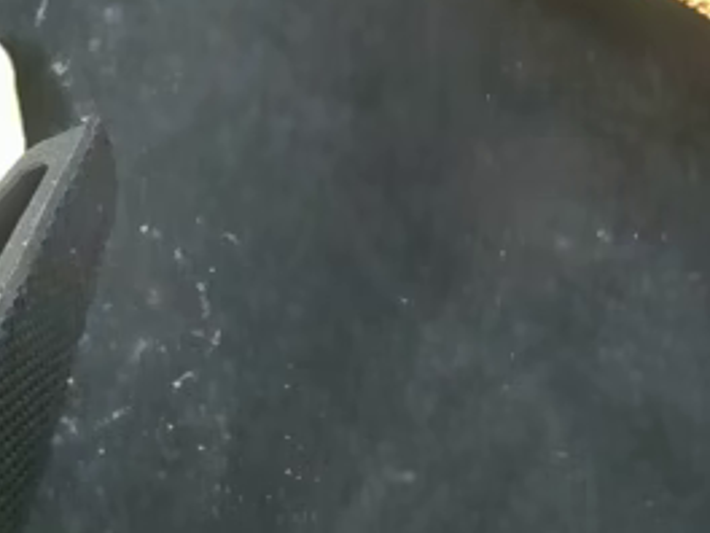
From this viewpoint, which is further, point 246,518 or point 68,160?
point 246,518

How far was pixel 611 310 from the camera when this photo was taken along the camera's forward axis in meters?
0.274

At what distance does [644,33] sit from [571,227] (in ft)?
0.218

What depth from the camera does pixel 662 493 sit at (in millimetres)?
271

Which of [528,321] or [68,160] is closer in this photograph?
[68,160]

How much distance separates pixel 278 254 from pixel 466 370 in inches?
2.83

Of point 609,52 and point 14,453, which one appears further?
point 609,52

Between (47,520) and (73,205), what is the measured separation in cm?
22.1

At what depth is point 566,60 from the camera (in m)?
0.277

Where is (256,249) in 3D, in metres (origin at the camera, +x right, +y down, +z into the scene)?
(-0.033, -0.006, 0.293)

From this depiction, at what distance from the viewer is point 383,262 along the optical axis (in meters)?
0.286

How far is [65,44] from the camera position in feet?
0.999

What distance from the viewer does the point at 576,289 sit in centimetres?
27.6

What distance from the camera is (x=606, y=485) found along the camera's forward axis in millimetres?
274

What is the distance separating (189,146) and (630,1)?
15.3 centimetres

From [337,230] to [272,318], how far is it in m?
0.036

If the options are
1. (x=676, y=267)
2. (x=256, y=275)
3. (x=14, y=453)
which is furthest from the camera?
(x=256, y=275)

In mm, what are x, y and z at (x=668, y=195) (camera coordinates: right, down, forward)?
(98, -23, 272)

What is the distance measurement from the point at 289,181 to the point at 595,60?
0.352 ft

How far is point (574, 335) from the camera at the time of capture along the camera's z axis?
276 millimetres

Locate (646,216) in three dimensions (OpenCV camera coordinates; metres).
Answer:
(0.092, -0.016, 0.273)

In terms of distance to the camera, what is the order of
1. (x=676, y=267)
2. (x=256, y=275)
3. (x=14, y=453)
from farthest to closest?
(x=256, y=275) → (x=676, y=267) → (x=14, y=453)

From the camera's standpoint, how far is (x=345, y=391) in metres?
0.287
